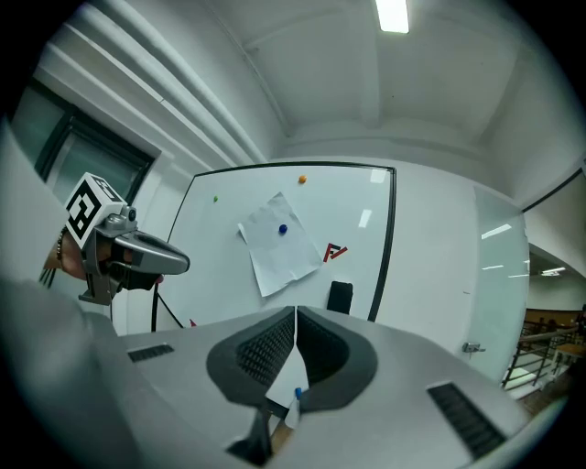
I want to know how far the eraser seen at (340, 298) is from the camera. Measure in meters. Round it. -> Approximately 0.32 m.
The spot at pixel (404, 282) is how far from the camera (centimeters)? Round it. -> Close to 83 cm.
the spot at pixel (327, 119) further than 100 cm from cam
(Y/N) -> Y
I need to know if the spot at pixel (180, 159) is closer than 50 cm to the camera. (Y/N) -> N
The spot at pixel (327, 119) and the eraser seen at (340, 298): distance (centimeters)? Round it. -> 238 cm or so.
